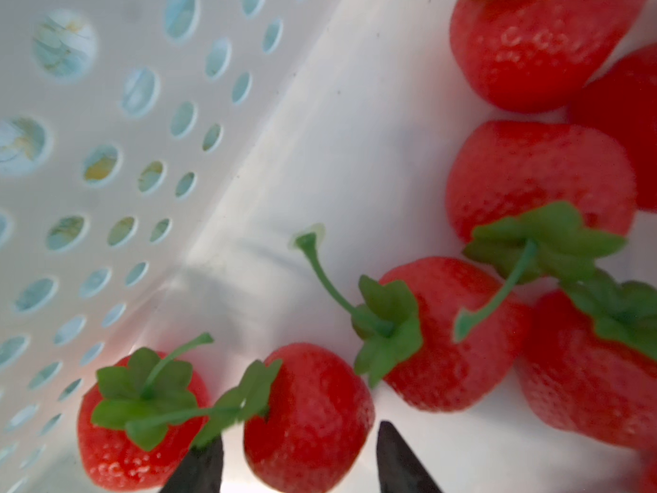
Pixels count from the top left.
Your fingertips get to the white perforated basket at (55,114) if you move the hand 1.5 inches left, 3.3 inches up and 0.4 inches back.
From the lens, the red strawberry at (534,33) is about 2.8 inches away.
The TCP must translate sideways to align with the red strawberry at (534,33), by 2.1 inches right.
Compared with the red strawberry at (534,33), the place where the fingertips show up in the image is lower.
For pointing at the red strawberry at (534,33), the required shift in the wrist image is up.
